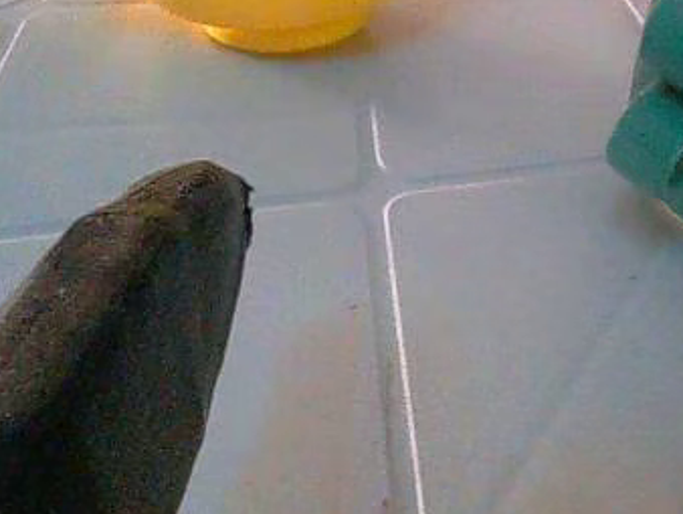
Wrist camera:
Need depth of pixel column 679, row 88 from the camera. (Unit: meters) Number only.
0.145
How far from the camera would you say pixel column 116, row 304 is? (Unit: meters) Number only.
0.070
In this picture, how far from the camera is pixel column 576, row 124? (Unit: meters) Number only.
0.232
Camera-to-pixel column 429, row 207 range? (Unit: meters) Number only.
0.204
distance camera pixel column 572, row 221
(Unit: meters) Number only.
0.201
What is the distance between the camera and pixel column 556, row 508? (Unit: meters) Number only.
0.146
From pixel column 447, row 393, how far is pixel column 572, row 221? (Unit: meters) Number only.
0.064
